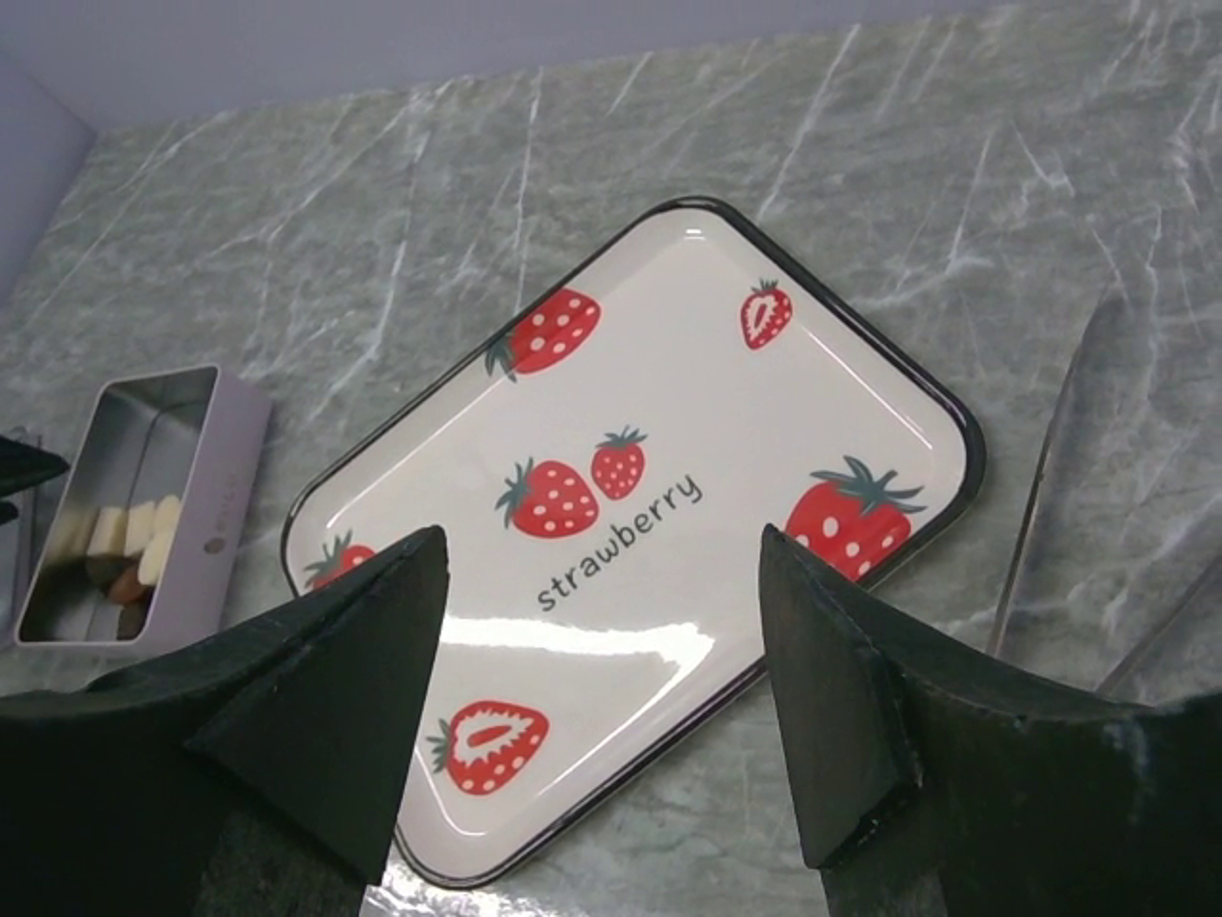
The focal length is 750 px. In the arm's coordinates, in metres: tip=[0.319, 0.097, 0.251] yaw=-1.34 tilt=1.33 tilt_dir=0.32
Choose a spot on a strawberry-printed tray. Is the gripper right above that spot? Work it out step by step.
Strawberry-printed tray: at (690, 396)
Spot straight below the gripper: (789, 699)
Error right in the picture ≈ -0.042 m
Error up in the picture ≈ 0.167 m
Picture right, in the arm's axes = (cos(yaw), sin(yaw)) = (cos(-1.34), sin(-1.34)) = (0.229, -0.973)
Picture up, in the arm's axes = (-sin(yaw), cos(yaw)) = (0.973, 0.229)
Move = error right * picture right + error up * picture up = -0.042 * (0.229, -0.973) + 0.167 * (0.973, 0.229) = (0.153, 0.079) m
New position = tip + move = (0.319, 0.097) + (0.153, 0.079) = (0.472, 0.176) m
Length of the move = sqrt(0.153^2 + 0.079^2) = 0.172 m
Lined up (within 0.02 m)? 0.172 >= 0.02, so no
